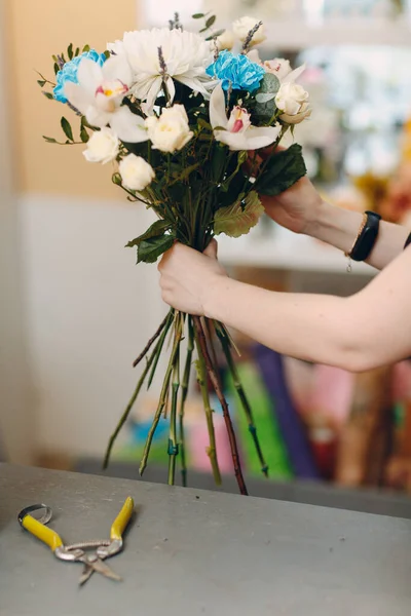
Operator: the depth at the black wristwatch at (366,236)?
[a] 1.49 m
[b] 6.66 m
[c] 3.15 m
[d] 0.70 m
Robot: [a] 1.49 m
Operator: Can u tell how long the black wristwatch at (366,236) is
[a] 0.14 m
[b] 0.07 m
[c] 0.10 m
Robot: [b] 0.07 m
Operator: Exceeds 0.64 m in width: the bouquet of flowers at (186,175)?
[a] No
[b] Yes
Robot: [a] No
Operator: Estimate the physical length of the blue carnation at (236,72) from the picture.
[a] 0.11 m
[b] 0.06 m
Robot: [b] 0.06 m
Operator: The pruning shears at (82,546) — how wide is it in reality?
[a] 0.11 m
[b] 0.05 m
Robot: [a] 0.11 m
